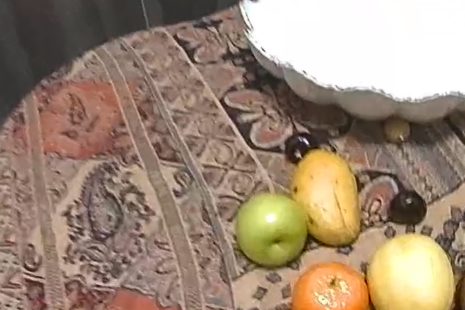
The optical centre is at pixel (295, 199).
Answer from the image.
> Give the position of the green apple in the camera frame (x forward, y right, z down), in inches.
(10.9, -0.6, 0.4)
